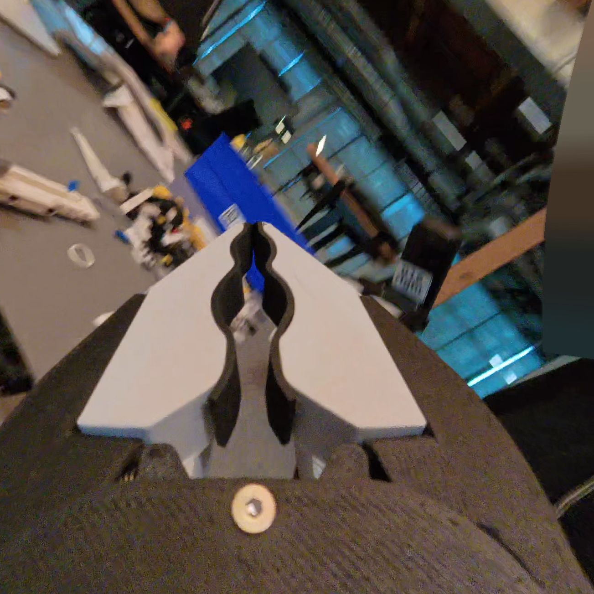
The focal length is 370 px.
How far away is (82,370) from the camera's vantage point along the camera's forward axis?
0.072m

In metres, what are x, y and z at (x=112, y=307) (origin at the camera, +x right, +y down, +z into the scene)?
(-0.121, 0.005, 0.227)

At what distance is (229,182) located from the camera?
0.607 metres

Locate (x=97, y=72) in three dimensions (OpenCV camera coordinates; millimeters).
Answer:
(-318, -356, 513)

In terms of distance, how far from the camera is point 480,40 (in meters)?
3.446

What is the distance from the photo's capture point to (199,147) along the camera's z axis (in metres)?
2.507

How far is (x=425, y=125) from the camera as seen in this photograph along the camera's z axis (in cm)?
472.6

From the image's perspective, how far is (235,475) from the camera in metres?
0.250

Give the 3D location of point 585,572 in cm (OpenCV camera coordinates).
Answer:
(13.2, 12.7, 20.4)

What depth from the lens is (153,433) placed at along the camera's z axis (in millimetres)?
64

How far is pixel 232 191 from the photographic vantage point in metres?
0.605

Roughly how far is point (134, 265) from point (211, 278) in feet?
0.701

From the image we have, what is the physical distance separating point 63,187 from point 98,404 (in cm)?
23.0

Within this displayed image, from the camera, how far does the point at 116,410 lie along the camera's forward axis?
0.217ft

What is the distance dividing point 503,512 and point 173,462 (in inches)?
1.95
